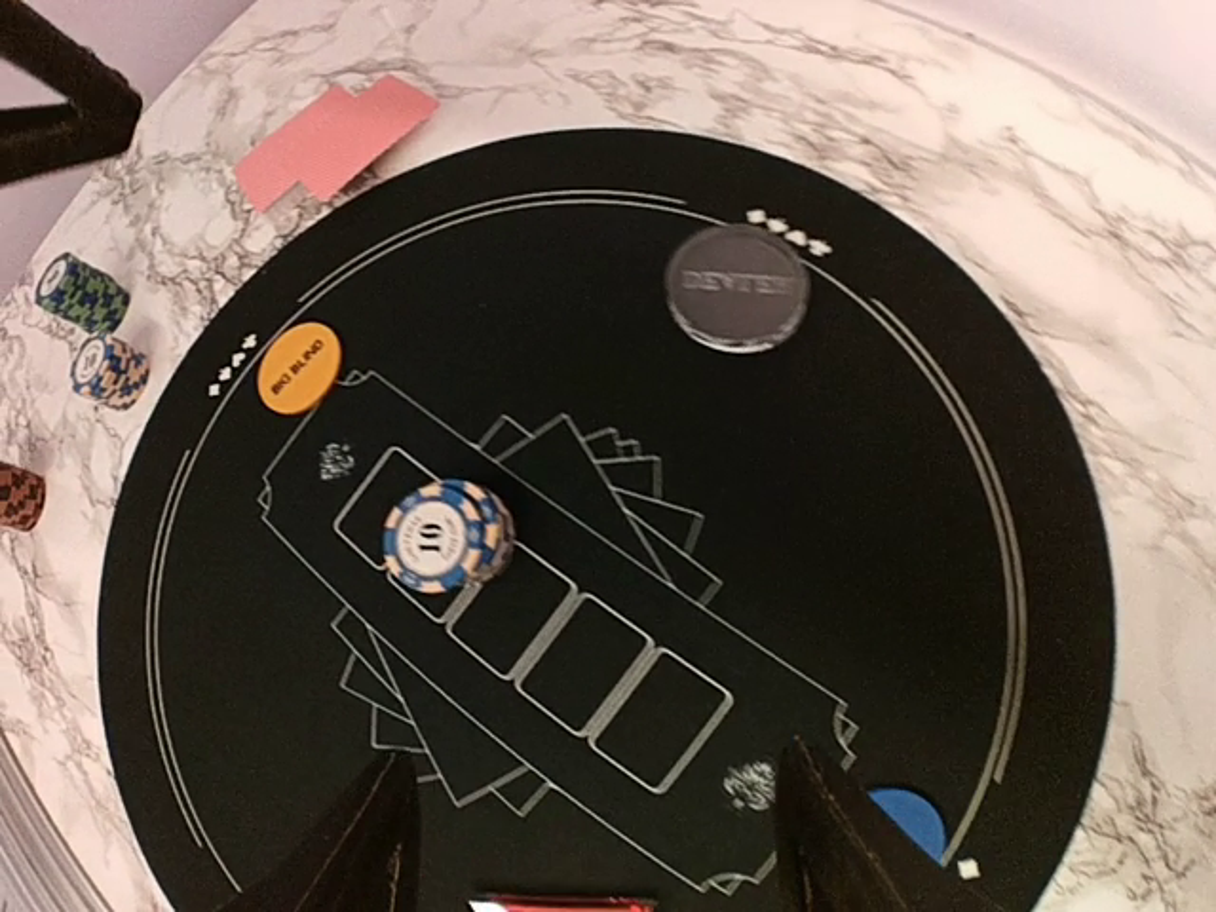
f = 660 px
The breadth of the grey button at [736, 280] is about 6.0 cm.
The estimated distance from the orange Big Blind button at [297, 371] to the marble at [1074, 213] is 40.3 cm.
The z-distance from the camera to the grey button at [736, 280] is 26.6 cm.
